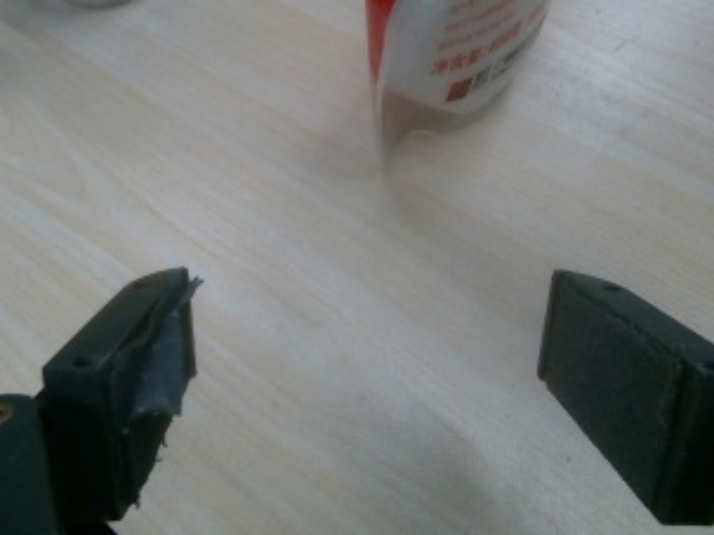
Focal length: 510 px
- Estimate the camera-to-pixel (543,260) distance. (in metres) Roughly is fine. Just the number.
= 0.17
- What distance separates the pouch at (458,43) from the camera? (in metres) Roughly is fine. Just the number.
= 0.15
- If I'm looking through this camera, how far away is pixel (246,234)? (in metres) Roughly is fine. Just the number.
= 0.17
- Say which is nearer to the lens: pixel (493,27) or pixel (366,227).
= pixel (493,27)
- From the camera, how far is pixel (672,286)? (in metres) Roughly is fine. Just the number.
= 0.17
